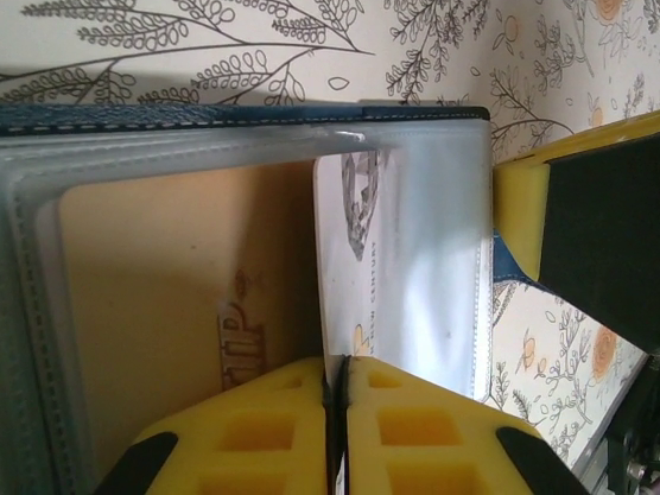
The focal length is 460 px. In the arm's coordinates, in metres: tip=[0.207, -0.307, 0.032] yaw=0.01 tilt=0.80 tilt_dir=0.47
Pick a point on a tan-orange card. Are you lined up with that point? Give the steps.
Tan-orange card: at (192, 281)
Spot straight below the gripper: (294, 359)
Error right in the picture ≈ -0.022 m
Error up in the picture ≈ 0.022 m
Picture right, in the arm's axes = (cos(yaw), sin(yaw)) = (cos(0.01), sin(0.01)) = (1.000, 0.010)
Picture up, in the arm's axes = (-sin(yaw), cos(yaw)) = (-0.010, 1.000)
Move = error right · picture right + error up · picture up = -0.022 · (1.000, 0.010) + 0.022 · (-0.010, 1.000) = (-0.022, 0.022) m
Goal = tip + move = (0.207, -0.307) + (-0.022, 0.022) = (0.185, -0.285) m
Length of the move = √((-0.022)² + 0.022²) = 0.031 m
Lined up (within 0.02 m)? 0.031 ≥ 0.02, so no
